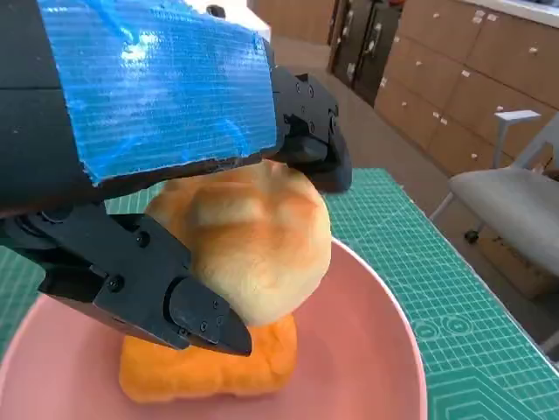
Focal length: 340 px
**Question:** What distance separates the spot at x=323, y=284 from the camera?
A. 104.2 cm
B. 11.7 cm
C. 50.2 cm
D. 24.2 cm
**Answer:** D. 24.2 cm

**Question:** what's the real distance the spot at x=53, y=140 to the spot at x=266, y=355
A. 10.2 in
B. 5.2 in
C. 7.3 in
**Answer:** C. 7.3 in

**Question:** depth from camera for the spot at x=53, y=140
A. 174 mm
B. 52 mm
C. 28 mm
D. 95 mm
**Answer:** B. 52 mm

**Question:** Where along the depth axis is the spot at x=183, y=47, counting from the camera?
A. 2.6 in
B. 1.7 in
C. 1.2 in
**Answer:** A. 2.6 in

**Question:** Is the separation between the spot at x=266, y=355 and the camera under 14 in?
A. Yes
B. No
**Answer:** A. Yes

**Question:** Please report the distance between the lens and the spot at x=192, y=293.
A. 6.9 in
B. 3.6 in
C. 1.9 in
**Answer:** B. 3.6 in

